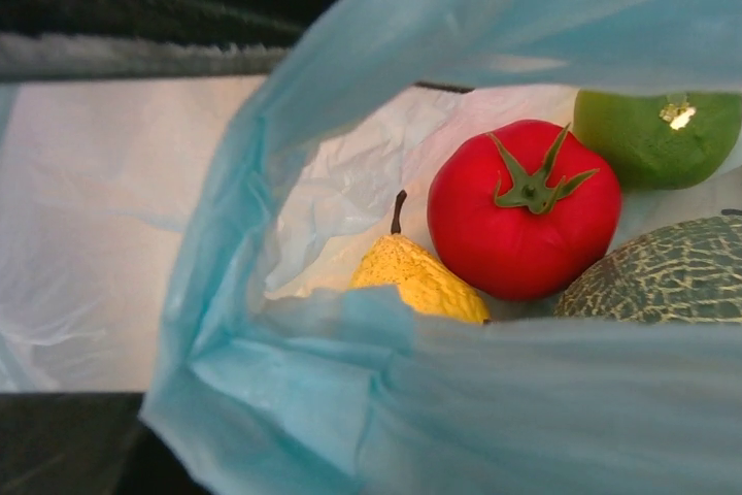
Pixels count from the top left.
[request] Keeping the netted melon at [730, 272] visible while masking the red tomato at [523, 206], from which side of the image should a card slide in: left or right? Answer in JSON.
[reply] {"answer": "left"}
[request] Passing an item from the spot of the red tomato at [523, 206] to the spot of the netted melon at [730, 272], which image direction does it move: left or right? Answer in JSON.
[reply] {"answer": "right"}
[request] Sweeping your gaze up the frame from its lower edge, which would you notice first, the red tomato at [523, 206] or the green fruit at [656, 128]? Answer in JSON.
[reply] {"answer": "the red tomato"}
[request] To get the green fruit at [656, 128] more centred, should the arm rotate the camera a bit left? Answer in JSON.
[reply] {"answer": "no"}
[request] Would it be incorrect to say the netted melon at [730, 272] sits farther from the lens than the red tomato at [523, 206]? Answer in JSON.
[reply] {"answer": "yes"}
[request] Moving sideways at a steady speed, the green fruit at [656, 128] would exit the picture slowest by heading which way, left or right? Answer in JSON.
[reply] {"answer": "left"}
